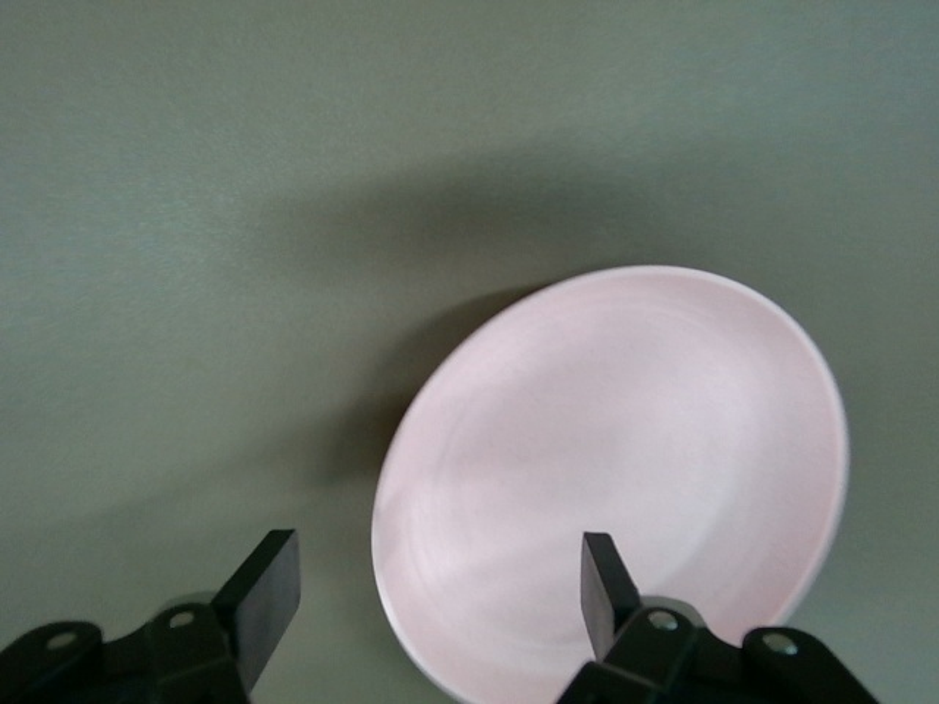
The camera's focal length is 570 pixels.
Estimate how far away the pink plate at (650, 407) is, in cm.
22.9
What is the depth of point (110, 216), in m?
0.19
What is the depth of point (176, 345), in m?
0.20
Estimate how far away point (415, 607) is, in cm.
22.5
